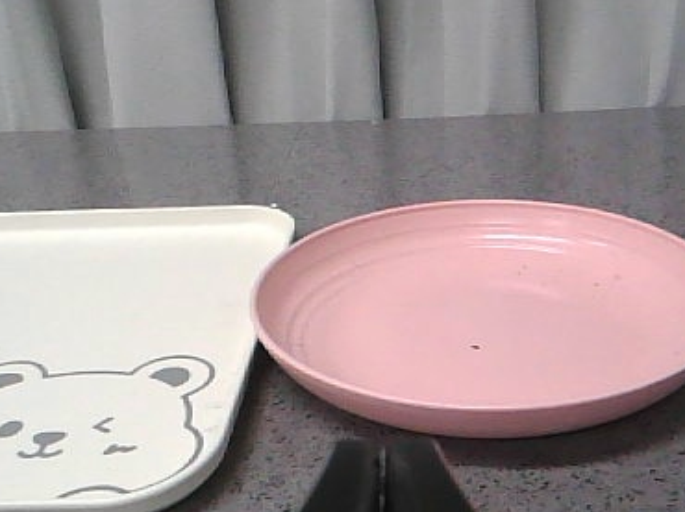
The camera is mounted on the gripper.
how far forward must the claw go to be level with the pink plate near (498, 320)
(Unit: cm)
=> roughly 26.5 cm
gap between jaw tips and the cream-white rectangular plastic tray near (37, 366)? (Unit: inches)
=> roughly 11.9 in
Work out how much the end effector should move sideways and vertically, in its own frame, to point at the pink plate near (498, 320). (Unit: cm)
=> right 5.4 cm / down 9.0 cm
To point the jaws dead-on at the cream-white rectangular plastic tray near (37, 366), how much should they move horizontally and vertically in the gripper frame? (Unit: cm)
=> left 14.2 cm / down 10.2 cm
